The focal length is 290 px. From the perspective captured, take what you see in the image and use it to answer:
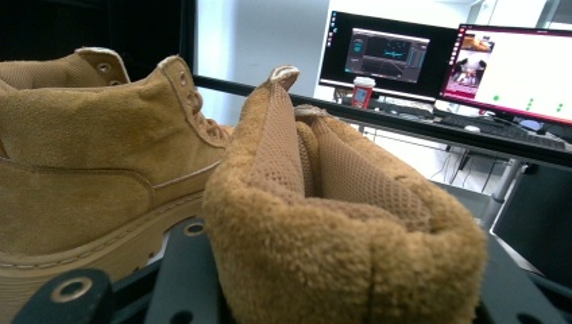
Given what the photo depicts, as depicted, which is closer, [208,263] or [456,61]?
[208,263]

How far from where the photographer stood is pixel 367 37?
143.4 centimetres

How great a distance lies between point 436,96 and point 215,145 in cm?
151.2

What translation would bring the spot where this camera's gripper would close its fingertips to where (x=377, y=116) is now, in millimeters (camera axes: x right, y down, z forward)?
(289, -152, 841)

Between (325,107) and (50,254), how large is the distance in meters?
0.92

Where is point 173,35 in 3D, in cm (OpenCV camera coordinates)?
(-47.3, -53.1, 123.2)

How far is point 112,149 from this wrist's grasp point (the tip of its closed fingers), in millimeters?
116

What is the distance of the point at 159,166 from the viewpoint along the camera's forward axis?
19.6cm

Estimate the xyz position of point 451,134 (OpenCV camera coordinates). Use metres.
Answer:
(0.509, -0.084, 0.896)

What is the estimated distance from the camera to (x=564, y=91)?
1.17 meters

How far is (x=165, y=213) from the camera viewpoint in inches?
9.02

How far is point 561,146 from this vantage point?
107.1 cm

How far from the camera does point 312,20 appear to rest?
4.801ft

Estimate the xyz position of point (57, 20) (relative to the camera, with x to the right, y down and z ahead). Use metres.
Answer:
(-0.871, -0.537, 1.112)

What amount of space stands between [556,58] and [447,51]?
0.40 m

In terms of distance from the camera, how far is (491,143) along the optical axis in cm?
86.9

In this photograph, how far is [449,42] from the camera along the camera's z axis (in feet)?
4.53

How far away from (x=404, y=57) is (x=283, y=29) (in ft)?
2.04

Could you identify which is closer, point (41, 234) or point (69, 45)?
point (41, 234)

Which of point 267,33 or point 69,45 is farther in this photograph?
point 267,33

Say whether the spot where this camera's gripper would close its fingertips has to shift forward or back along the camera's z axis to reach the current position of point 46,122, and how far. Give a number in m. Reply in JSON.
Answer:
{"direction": "forward", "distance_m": 0.025}

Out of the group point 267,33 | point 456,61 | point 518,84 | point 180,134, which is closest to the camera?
point 180,134

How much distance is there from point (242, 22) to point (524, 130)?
1.45 meters

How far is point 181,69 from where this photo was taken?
194 millimetres

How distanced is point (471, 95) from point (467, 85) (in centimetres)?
4.9

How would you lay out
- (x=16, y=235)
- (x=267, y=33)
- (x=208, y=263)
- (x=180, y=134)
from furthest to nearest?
(x=267, y=33) > (x=180, y=134) > (x=16, y=235) > (x=208, y=263)

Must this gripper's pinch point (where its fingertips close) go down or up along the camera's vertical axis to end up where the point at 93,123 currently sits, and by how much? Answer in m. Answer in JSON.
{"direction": "up", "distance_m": 0.026}
